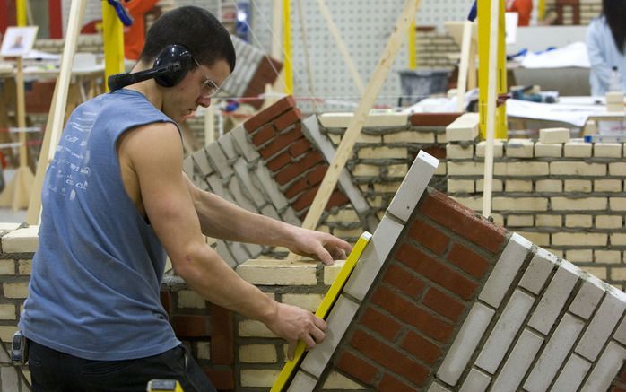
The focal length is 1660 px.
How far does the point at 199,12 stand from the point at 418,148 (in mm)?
5311

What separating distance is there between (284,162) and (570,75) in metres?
9.22

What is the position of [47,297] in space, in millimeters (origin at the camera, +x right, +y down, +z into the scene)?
(-684, 261, 4265)

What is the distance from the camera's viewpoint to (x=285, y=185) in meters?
9.81

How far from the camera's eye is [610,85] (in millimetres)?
15360

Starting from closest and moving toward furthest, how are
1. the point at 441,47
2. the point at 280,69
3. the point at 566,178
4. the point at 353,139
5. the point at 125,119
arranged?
the point at 125,119, the point at 353,139, the point at 566,178, the point at 280,69, the point at 441,47

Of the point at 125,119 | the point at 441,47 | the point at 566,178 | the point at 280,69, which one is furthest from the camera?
the point at 441,47

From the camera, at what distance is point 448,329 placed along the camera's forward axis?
4.76m

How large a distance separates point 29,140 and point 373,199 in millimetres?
10352

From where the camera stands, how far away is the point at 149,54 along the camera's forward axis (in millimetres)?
4343

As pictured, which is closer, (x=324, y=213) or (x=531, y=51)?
(x=324, y=213)

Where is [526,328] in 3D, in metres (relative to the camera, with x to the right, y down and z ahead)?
(0.61, 0.38, 4.73)

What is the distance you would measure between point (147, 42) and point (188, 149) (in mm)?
11825

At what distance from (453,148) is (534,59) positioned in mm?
10095

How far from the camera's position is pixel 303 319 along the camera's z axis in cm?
452

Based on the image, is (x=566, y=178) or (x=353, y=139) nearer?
(x=353, y=139)

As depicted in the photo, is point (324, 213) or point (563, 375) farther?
point (324, 213)

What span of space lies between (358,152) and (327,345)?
16.4 feet

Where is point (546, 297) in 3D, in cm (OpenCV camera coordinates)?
(66, 29, 468)

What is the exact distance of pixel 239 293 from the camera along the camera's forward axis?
13.9 feet

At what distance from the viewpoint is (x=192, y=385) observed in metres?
4.30

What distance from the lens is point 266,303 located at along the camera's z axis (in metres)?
4.32

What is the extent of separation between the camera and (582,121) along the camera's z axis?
1151cm
